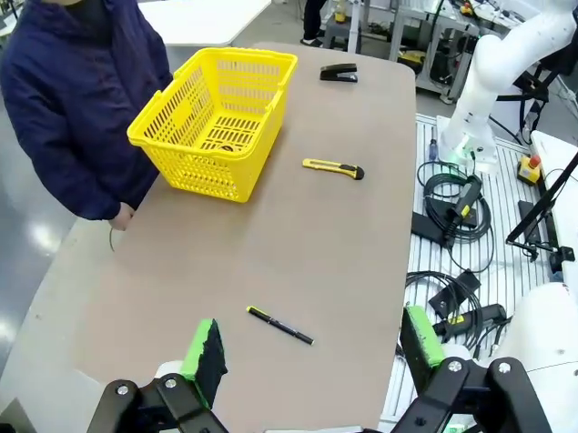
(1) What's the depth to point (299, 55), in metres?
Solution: About 1.061 m.
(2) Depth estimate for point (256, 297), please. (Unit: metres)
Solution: Point (256, 297) sits about 0.591 m away.
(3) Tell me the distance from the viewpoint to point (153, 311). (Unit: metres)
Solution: It's roughly 0.572 m from the lens.
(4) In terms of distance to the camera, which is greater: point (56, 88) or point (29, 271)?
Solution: Point (29, 271) is further away.
